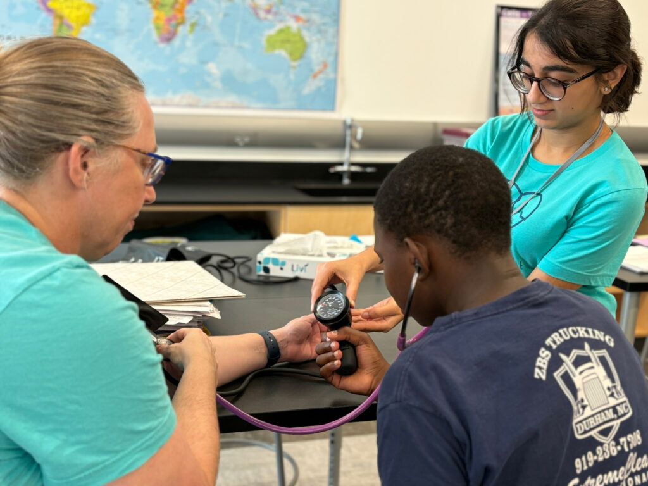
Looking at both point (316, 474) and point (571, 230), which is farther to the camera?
point (316, 474)

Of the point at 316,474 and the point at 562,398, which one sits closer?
the point at 562,398

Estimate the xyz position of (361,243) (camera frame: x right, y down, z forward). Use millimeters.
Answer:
(116, 3, 2070)

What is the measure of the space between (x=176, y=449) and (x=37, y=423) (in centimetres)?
17

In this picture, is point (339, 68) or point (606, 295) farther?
point (339, 68)

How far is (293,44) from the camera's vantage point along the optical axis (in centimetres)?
346

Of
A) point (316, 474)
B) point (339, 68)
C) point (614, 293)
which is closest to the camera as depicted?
point (316, 474)

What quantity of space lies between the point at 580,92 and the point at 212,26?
234 centimetres

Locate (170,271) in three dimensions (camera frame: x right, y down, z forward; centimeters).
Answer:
(-38, 7, 163)

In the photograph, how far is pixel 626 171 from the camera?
4.63ft

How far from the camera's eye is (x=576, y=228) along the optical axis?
1428 millimetres

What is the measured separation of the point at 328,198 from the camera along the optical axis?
3246 millimetres

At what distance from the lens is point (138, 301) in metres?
1.33

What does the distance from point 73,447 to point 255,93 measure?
289 cm

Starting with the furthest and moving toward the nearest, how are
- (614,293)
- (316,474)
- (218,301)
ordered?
(614,293), (316,474), (218,301)

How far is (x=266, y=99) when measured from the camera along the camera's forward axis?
3.49 metres

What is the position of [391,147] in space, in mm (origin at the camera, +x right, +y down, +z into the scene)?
(379, -535, 3723)

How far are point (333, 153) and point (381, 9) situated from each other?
0.80 meters

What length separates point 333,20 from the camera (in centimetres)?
349

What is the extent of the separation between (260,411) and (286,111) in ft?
8.65

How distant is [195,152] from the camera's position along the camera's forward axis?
3.47 meters

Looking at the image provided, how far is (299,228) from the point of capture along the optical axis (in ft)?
10.3

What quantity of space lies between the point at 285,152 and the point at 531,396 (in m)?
2.92
